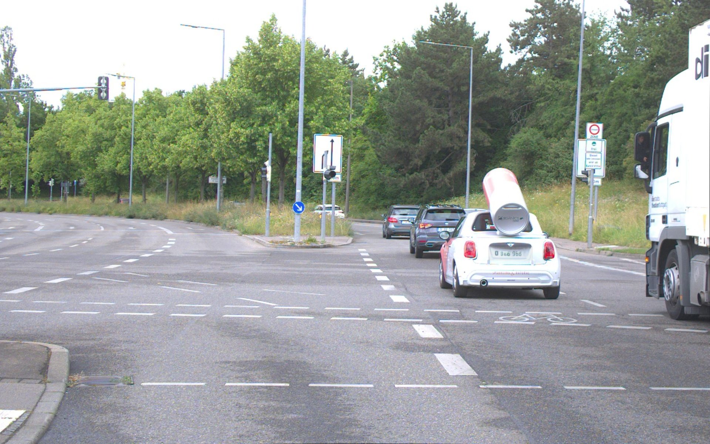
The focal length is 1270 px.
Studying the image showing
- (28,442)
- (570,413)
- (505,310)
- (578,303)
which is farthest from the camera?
(578,303)

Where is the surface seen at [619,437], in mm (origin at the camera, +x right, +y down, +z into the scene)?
(1747, 1428, 8293)

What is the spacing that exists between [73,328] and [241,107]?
155 feet

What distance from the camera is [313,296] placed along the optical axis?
20583 millimetres

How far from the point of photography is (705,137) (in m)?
15.6

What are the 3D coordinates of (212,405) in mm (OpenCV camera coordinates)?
(-1032, 1379, 9353)

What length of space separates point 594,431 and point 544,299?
40.5 feet

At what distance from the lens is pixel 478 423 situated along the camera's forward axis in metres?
8.79

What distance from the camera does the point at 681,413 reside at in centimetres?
927

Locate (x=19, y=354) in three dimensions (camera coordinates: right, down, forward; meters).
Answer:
(-2.88, 1.18, 10.96)

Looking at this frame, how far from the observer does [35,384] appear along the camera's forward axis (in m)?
10.1

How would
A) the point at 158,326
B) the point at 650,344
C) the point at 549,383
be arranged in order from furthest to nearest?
the point at 158,326, the point at 650,344, the point at 549,383

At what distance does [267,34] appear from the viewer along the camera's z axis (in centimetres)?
6348

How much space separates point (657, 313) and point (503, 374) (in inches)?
298

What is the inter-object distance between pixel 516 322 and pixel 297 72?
46.8 metres

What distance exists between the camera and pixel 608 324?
16.1 meters

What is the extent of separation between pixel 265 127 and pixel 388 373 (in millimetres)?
50221

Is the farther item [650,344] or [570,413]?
[650,344]

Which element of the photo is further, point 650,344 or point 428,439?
point 650,344

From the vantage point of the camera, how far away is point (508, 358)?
1225 cm

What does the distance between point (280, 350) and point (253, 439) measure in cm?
462

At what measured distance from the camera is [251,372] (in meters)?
11.1

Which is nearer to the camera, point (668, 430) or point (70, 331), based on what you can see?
point (668, 430)
